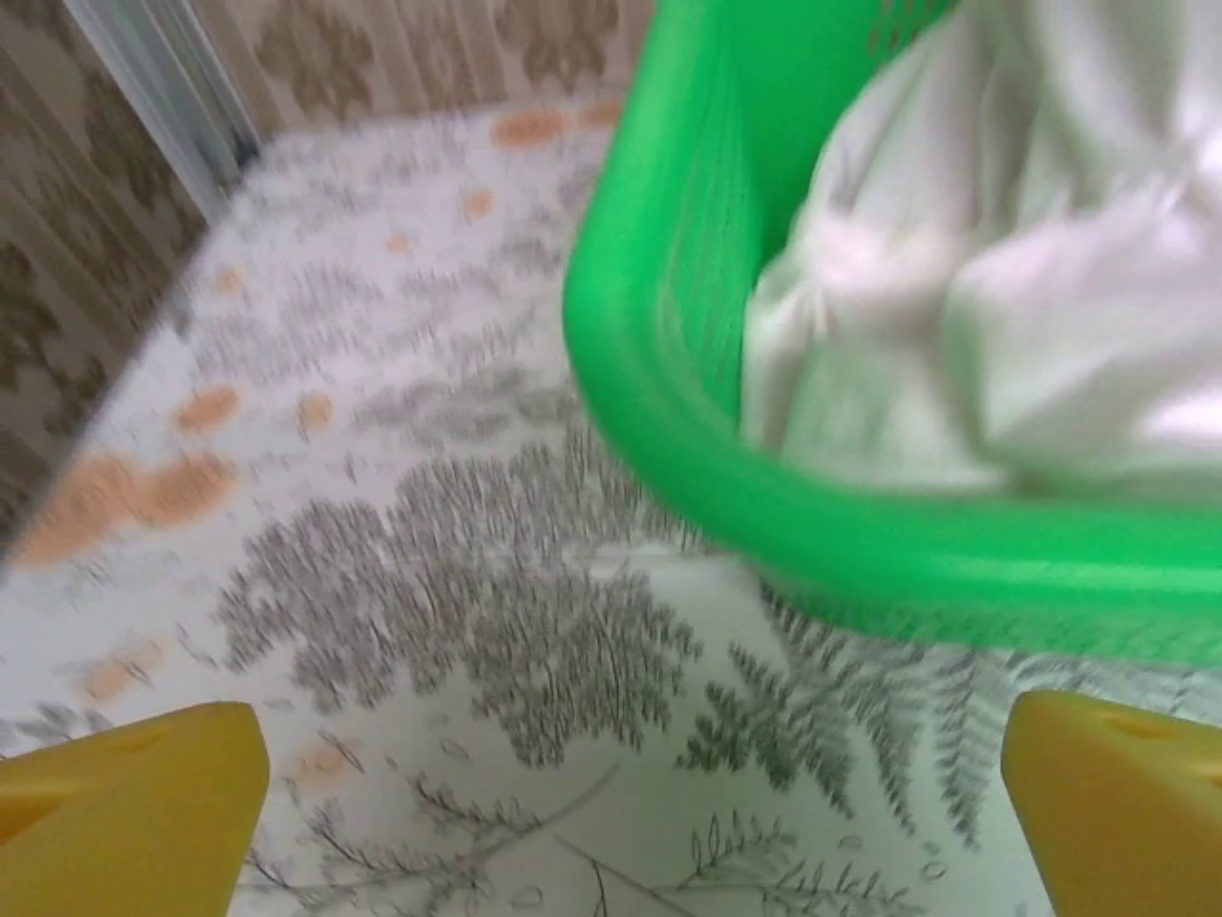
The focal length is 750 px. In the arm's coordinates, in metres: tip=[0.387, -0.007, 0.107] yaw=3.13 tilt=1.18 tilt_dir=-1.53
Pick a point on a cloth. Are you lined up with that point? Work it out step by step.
Cloth: pixel (986, 314)
Where the gripper would land if lowered vertically: (682, 889)
Gap right in the image ≈ 0.064 m
Gap up in the image ≈ 0.071 m
Image right, in the arm's axes = (cos(yaw), sin(yaw)) = (cos(3.13), sin(3.13)) = (-1.000, 0.012)
Image up, in the arm's axes = (-sin(yaw), cos(yaw)) = (-0.012, -1.000)
Move = gap right · image right + gap up · image up = 0.064 · (-1.000, 0.012) + 0.071 · (-0.012, -1.000) = (-0.065, -0.070) m
Target = tip + move = (0.387, -0.007) + (-0.065, -0.070) = (0.322, -0.077) m
Length of the move = √((-0.065)² + (-0.070)²) = 0.096 m
Lined up (within 0.02 m)? 0.096 ≥ 0.02, so no
